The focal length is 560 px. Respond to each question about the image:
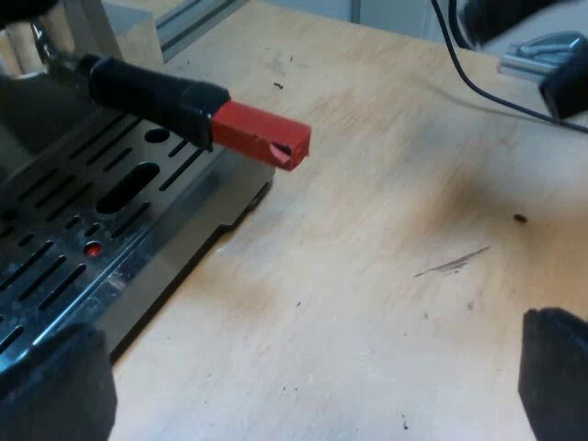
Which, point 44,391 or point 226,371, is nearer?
point 44,391

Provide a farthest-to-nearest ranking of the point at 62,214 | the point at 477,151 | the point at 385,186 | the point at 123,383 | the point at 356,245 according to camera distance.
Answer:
1. the point at 477,151
2. the point at 385,186
3. the point at 356,245
4. the point at 62,214
5. the point at 123,383

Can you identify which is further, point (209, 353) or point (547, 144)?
point (547, 144)

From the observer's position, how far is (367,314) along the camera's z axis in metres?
0.373

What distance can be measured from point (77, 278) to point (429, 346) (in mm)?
218

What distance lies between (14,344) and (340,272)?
209 millimetres

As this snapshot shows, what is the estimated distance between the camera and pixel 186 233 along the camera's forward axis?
14.50 inches

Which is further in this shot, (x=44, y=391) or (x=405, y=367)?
(x=405, y=367)

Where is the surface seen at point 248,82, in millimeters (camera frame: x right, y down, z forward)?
(-55, -158, 581)

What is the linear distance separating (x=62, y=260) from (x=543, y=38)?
1.623 feet

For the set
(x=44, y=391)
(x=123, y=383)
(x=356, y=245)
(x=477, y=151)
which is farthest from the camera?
(x=477, y=151)

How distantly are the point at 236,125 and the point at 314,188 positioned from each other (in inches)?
8.33

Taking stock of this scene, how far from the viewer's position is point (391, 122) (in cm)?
52.8

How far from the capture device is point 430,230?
428mm

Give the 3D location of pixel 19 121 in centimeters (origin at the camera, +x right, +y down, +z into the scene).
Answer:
(-19.1, -7.6, 38.1)

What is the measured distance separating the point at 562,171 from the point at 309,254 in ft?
0.770

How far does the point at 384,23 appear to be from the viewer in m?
1.293

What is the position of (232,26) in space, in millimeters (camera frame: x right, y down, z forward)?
(-82, -249, 669)

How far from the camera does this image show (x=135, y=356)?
0.352m

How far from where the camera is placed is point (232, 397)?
0.332 meters

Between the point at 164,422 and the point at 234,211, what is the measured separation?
0.514ft

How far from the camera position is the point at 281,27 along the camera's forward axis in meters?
0.667

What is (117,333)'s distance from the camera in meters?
0.327
